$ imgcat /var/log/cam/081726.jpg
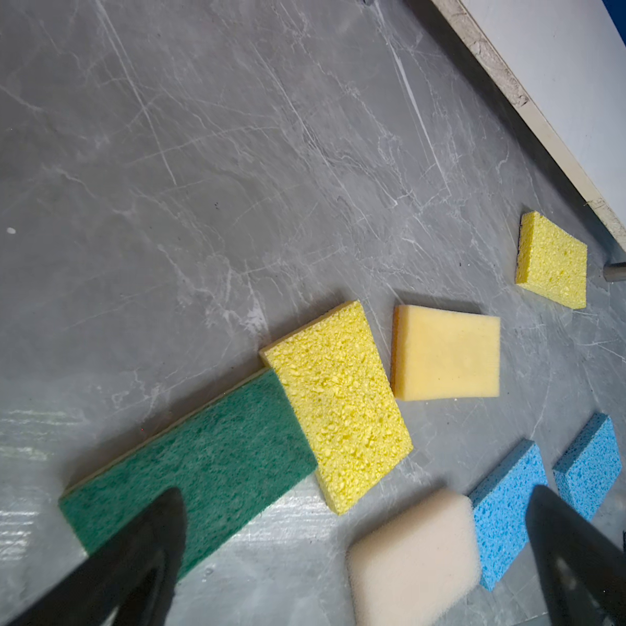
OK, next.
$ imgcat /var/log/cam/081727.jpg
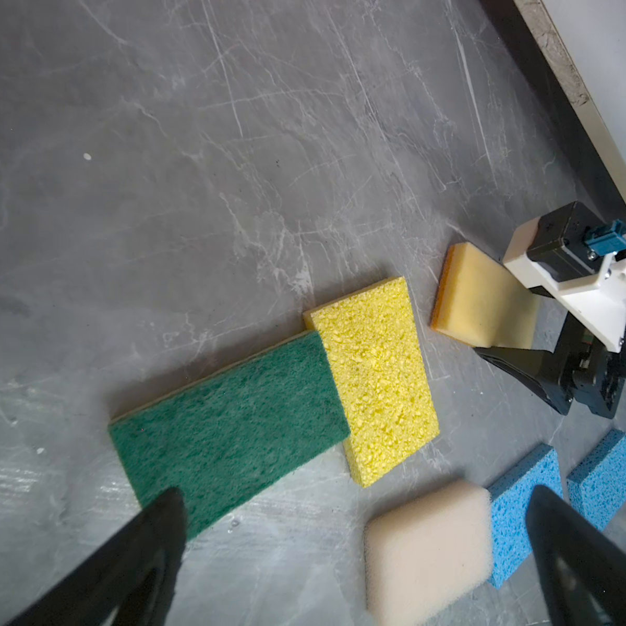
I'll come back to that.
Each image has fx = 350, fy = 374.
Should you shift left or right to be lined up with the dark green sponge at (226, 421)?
left
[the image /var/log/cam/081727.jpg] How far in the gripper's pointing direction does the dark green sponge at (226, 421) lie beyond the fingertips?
0.078 m
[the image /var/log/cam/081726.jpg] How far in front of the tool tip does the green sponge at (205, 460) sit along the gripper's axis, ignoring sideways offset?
0.074 m
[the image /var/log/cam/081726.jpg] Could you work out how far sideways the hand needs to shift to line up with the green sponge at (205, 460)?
0.084 m left
